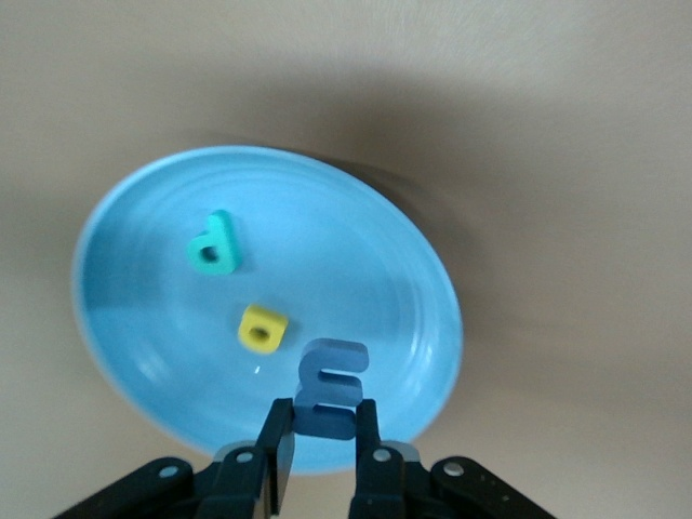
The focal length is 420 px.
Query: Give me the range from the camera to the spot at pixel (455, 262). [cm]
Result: 20.9cm
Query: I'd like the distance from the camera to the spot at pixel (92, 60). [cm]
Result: 18.5cm
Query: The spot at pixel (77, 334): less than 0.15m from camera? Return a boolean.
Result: false
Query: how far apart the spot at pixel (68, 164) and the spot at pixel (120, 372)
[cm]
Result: 11.5cm
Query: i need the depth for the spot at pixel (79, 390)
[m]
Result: 0.282m
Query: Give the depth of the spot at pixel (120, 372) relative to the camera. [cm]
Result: 23.5cm
